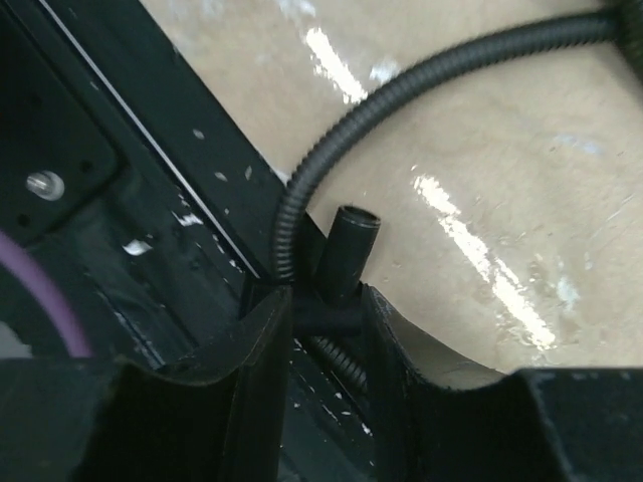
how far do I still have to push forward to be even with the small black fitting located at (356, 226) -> Around 29 mm
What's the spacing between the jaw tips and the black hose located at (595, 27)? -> Around 161 mm
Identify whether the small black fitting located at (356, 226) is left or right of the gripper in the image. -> Right
